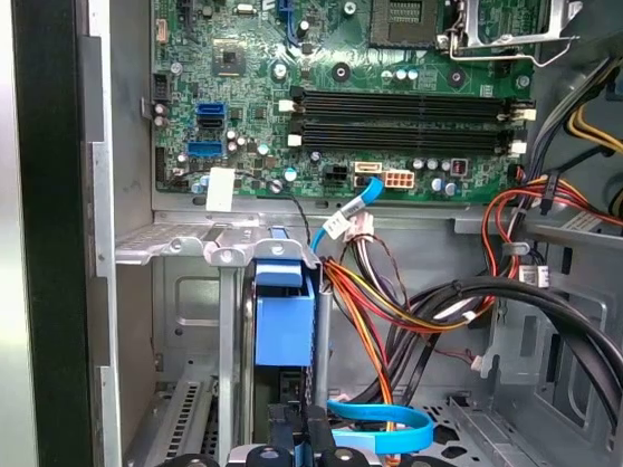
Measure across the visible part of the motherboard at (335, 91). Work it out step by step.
Physical size ≈ 24.2 cm
Edges: (152, 91), (528, 91)
Size in the image = 528 - 152 = 376 px
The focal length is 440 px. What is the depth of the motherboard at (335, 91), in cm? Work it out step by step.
Depth = focal length × physical size / size in the image = 440 × 24.2 / 376 = 28.3 cm
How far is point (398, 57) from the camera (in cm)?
28.0
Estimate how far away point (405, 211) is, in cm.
30.5
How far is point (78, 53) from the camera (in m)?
0.133
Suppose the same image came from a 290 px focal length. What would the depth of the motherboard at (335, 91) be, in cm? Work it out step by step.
Depth = focal length × physical size / size in the image = 290 × 24.2 / 376 = 18.7 cm
